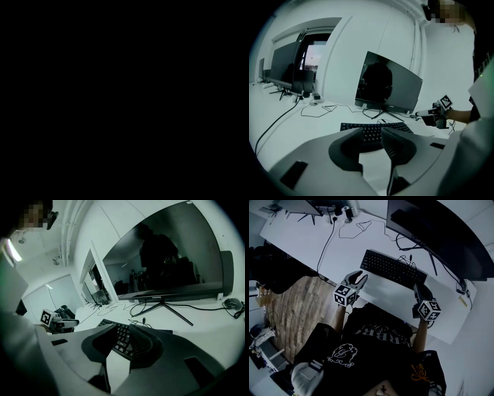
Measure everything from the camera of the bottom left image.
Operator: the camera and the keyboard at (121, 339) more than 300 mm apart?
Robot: No
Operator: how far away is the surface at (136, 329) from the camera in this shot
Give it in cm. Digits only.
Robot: 8.5
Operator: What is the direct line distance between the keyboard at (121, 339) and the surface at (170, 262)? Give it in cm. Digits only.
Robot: 36.5
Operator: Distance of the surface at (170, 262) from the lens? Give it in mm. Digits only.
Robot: 164
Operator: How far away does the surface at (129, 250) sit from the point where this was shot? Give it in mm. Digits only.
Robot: 251
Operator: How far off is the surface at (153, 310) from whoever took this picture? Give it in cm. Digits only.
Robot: 34.4
